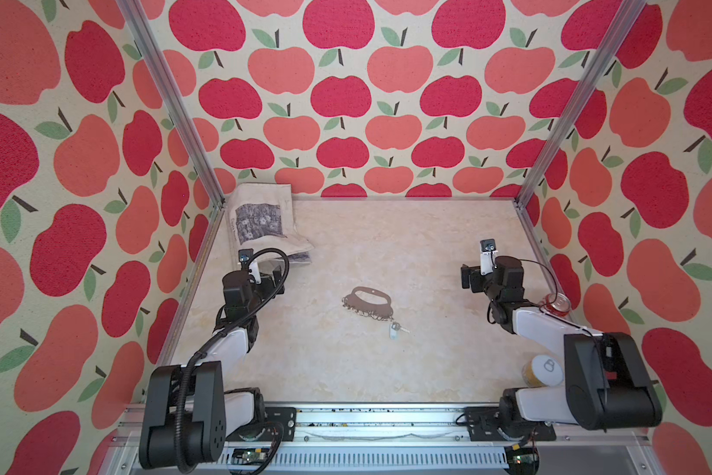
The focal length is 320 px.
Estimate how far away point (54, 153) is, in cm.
58.4
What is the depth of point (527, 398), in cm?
62.4
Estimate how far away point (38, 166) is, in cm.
55.5
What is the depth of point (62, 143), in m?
0.597
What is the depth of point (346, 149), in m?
1.118
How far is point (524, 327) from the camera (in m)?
0.627
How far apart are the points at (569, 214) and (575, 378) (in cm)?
70.3
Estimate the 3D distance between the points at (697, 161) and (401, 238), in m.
0.732
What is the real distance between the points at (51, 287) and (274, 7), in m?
0.791
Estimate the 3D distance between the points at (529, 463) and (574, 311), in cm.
46.7
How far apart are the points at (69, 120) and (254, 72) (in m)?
0.472
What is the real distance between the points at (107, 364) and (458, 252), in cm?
101.7
